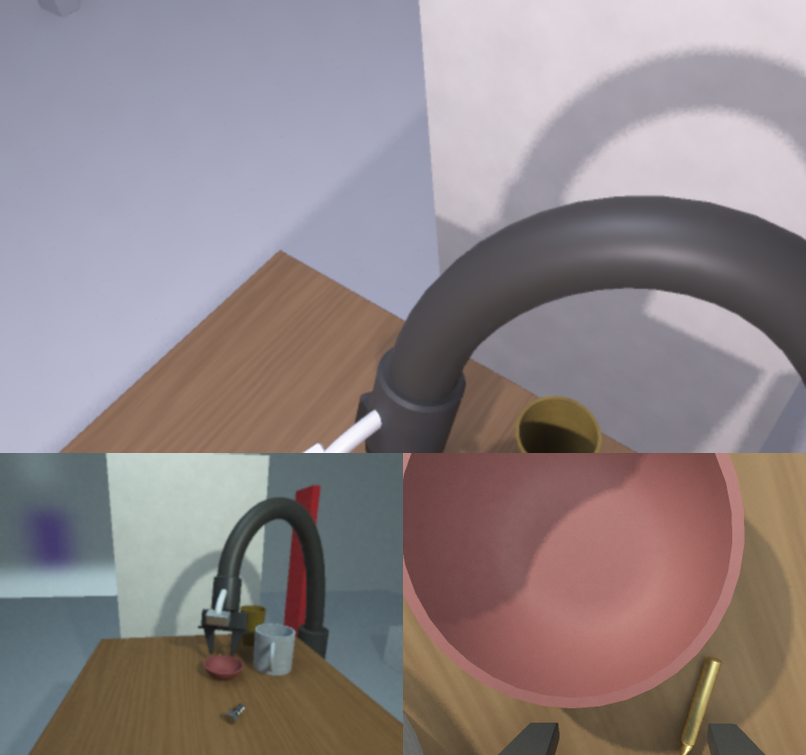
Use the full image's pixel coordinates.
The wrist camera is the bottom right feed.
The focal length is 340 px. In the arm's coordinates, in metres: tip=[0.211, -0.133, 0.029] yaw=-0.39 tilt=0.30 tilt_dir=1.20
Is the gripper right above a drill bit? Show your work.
Drill bit: pixel (687, 740)
Going straight down, the gripper lands at: (634, 703)
Offset right in the picture ≈ 0.018 m
Offset up in the picture ≈ -0.011 m
Picture right, in the arm's axes = (cos(yaw), sin(yaw)) = (cos(-0.39), sin(-0.39)) = (0.925, -0.380)
Picture up, in the arm's axes = (-sin(yaw), cos(yaw)) = (0.380, 0.925)
Move = offset right · picture right + offset up · picture up = 0.018 · (0.925, -0.380) + (-0.011) · (0.380, 0.925) = (0.012, -0.017) m
Goal = tip + move = (0.211, -0.133) + (0.012, -0.017) = (0.223, -0.150) m
Distance to move = √(0.012² + (-0.017)²) = 0.021 m
Lined up (within 0.02 m)? 0.021 ≥ 0.02, so no
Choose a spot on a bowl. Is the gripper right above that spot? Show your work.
Bowl: pixel (567, 554)
Going straight down, the gripper lands at: (634, 703)
Offset right in the picture ≈ -0.022 m
Offset up in the picture ≈ 0.050 m
Picture right, in the arm's axes = (cos(yaw), sin(yaw)) = (cos(-0.39), sin(-0.39)) = (0.925, -0.380)
Picture up, in the arm's axes = (-sin(yaw), cos(yaw)) = (0.380, 0.925)
Move = offset right · picture right + offset up · picture up = -0.022 · (0.925, -0.380) + 0.050 · (0.380, 0.925) = (-0.001, 0.055) m
Goal = tip + move = (0.211, -0.133) + (-0.001, 0.055) = (0.210, -0.078) m
Distance to move = √((-0.001)² + 0.055²) = 0.055 m
Lined up (within 0.02 m)? 0.055 ≥ 0.02, so no
